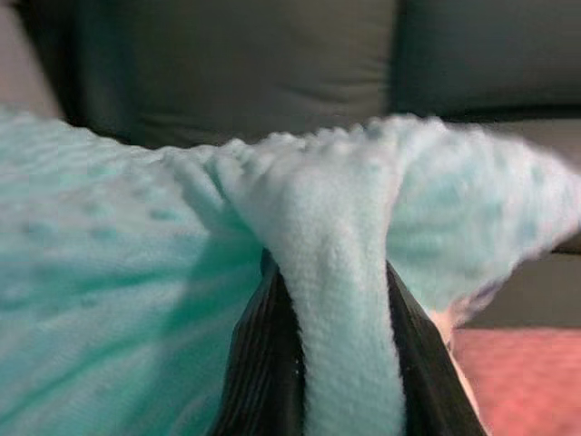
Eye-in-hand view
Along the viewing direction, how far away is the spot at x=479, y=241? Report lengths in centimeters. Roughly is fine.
12 centimeters
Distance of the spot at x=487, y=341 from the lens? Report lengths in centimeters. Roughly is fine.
44 centimeters
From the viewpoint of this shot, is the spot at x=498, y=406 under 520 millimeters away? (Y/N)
Y
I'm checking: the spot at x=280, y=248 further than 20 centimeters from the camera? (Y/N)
N
